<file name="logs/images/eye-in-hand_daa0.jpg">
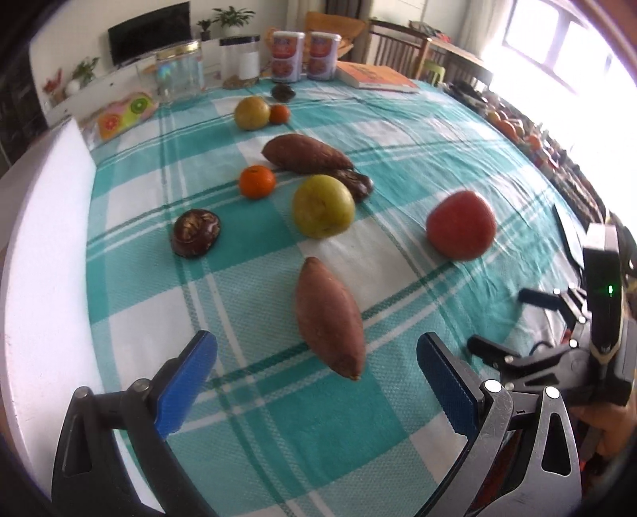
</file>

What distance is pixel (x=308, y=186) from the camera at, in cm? 17.9
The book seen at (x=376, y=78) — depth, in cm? 44.0
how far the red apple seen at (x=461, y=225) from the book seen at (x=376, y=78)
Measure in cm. 48.3
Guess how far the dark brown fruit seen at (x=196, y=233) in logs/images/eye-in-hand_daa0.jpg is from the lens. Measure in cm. 17.4
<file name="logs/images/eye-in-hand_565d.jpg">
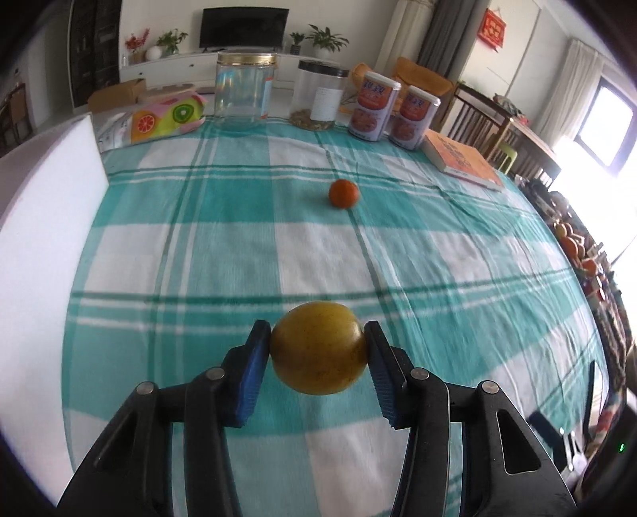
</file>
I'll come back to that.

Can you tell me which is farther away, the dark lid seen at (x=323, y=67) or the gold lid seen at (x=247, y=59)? dark lid
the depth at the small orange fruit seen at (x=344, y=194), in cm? 23.9
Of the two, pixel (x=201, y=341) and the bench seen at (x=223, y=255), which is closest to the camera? pixel (x=201, y=341)
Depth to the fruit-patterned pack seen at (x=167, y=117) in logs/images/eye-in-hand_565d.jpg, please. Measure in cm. 26.3
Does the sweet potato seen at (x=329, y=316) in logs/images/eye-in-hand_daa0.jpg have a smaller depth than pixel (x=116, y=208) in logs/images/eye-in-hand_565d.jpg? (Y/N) Y.
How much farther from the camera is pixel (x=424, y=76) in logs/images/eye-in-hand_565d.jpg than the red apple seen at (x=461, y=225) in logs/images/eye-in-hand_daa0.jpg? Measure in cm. 135.6
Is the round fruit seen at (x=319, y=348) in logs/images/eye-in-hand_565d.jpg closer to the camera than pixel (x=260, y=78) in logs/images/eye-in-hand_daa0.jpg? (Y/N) Y.
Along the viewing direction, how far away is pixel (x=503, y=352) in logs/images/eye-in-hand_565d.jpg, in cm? 18.7
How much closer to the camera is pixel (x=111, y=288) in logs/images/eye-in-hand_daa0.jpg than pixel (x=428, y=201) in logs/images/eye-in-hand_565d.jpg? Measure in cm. 15.0
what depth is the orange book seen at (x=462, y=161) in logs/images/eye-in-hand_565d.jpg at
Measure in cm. 39.7
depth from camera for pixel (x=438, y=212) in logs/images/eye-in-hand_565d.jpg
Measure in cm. 29.8
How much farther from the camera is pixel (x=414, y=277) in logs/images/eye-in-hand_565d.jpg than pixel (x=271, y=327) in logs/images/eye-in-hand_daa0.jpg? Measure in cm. 5.4
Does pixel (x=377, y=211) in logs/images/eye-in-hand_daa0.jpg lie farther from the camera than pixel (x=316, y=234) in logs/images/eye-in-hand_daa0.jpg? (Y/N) Y.
